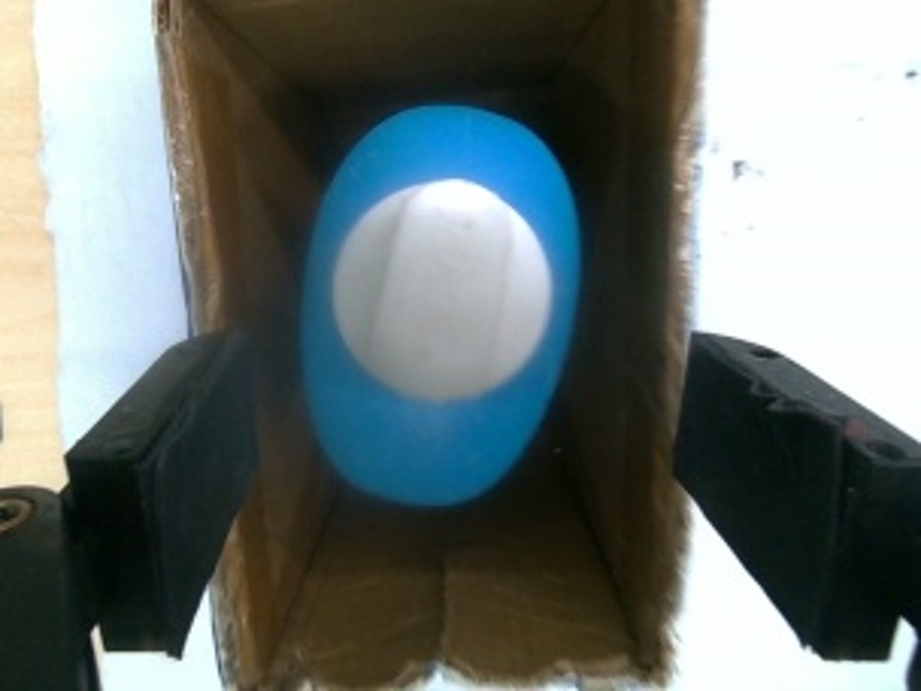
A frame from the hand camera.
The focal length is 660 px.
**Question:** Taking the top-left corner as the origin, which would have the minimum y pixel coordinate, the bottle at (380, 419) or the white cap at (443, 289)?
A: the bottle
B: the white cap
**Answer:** B: the white cap

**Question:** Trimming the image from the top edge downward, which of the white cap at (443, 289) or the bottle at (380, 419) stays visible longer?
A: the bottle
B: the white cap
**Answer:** A: the bottle

